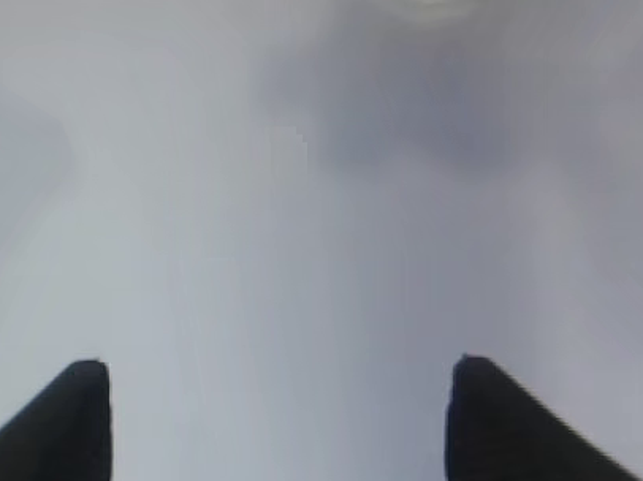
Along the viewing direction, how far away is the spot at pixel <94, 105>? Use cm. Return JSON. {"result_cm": 26.4}
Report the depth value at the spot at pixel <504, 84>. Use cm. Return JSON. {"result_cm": 28.3}
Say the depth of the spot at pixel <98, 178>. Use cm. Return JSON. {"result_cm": 26.5}
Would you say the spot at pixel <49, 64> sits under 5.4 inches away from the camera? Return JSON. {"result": false}
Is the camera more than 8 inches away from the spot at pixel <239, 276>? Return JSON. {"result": true}
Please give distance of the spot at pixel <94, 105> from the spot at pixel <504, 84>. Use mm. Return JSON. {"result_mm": 145}
